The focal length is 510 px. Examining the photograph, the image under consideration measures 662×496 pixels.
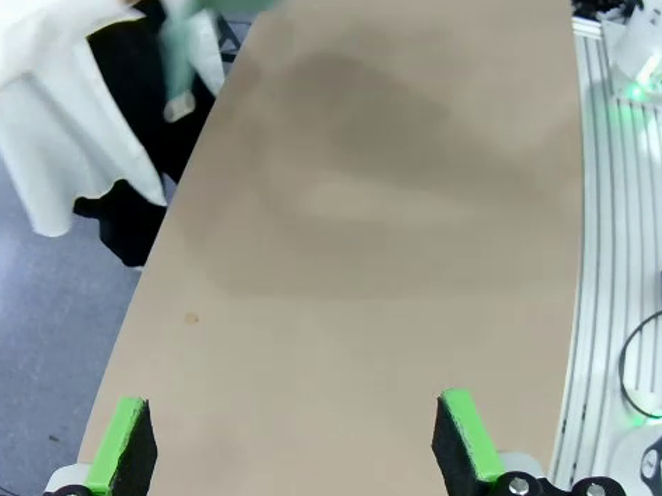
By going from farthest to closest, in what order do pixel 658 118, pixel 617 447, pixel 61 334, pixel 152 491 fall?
pixel 61 334 > pixel 658 118 > pixel 617 447 > pixel 152 491

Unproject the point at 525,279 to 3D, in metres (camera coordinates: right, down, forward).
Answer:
(0.256, 0.040, 0.638)

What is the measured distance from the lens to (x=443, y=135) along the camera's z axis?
2.439ft

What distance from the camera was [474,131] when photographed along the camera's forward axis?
74.1cm

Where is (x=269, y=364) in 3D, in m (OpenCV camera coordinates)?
(-0.077, 0.149, 0.632)

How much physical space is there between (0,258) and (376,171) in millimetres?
1836

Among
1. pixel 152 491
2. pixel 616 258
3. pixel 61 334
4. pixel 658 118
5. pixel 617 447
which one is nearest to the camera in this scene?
pixel 152 491

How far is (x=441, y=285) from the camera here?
2.131 feet

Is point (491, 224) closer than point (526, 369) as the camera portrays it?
No

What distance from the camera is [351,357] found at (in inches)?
24.59

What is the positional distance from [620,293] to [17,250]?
6.859 feet

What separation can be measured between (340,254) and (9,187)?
198.7 centimetres

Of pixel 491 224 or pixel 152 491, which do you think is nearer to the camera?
pixel 152 491

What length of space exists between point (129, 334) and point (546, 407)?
1.849ft

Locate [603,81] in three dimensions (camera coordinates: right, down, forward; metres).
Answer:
(0.576, -0.350, 0.927)

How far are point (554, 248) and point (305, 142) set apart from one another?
397mm

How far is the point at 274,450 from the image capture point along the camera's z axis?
1.925ft

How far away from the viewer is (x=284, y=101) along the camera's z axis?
2.649ft

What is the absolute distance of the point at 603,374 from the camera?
703 millimetres

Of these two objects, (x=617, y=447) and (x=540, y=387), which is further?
(x=617, y=447)

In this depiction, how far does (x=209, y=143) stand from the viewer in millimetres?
791

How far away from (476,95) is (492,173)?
147 mm

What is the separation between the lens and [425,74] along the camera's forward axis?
0.797m
